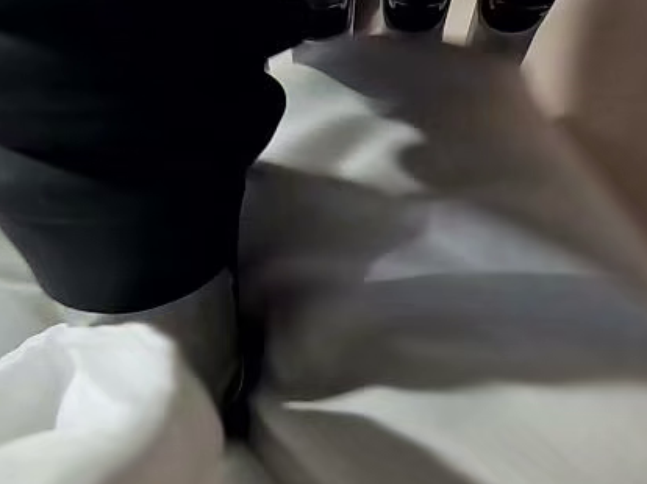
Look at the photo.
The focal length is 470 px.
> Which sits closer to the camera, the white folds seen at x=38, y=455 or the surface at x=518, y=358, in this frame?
The white folds seen at x=38, y=455.
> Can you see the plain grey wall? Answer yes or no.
No.
